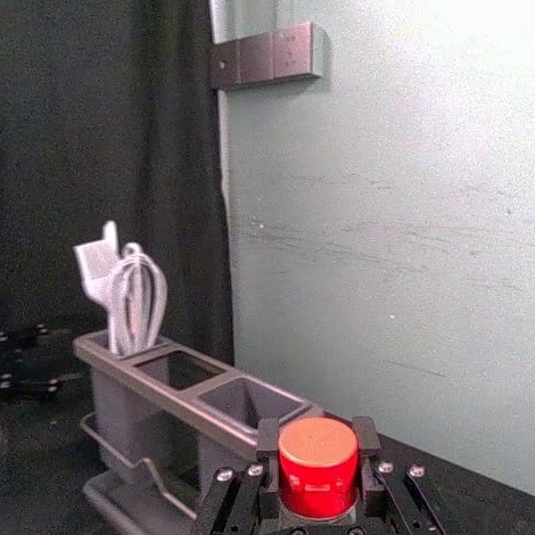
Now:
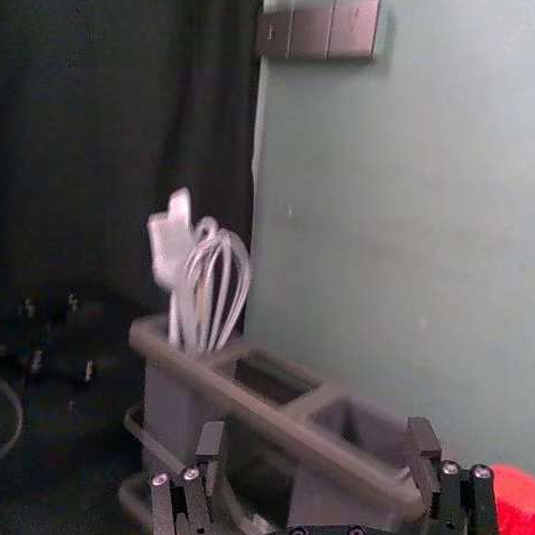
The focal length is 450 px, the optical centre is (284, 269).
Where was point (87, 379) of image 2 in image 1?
[51, 394]
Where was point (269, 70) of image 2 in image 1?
[227, 96]
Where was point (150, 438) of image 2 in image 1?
[98, 436]
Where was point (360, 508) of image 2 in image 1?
[242, 466]
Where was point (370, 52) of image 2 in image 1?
[310, 71]
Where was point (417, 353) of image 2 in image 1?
[390, 347]
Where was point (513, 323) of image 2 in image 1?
[472, 308]
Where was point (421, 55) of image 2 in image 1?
[357, 68]
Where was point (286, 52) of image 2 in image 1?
[238, 80]
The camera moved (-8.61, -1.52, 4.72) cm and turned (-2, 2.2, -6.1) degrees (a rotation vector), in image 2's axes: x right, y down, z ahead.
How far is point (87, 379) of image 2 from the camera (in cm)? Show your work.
Match in image 1: (51, 394)
Lens distortion: small
Corrected for the turn = (51, 394) rotated by (2, -2.2, 6.1) degrees = (19, 353)
Disparity in x = 19 - 87 = -68 px
Pixels from centre = 19 - 284 = -265 px
Depth = (focal length × move right - pixels from centre × move ahead) / disparity = (450 × (-8.61) - (-265) × 4.72) / (-68) = (-3874.5 - (-1250.8)) / (-68) = -2623.7 / (-68) = 38.6 cm
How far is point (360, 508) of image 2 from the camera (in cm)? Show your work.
Match in image 1: (242, 466)
Lens distortion: small
Corrected for the turn = (242, 466) rotated by (2, -2.2, 6.1) degrees = (206, 442)
Disparity in x = 206 - 360 = -154 px
Pixels from centre = 206 - 284 = -78 px
Depth = (focal length × move right - pixels from centre × move ahead) / disparity = (450 × (-8.61) - (-78) × 4.72) / (-154) = (-3874.5 - (-368.16)) / (-154) = -3506.34 / (-154) = 22.8 cm
